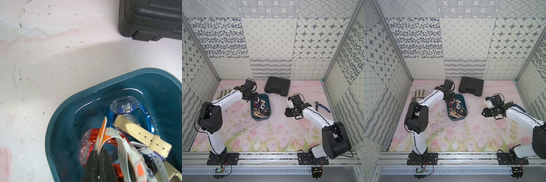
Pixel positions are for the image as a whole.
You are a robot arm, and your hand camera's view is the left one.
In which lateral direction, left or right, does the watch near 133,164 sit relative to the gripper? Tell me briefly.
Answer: The watch near 133,164? right.
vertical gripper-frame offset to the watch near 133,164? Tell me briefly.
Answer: Roughly 6 millimetres down.
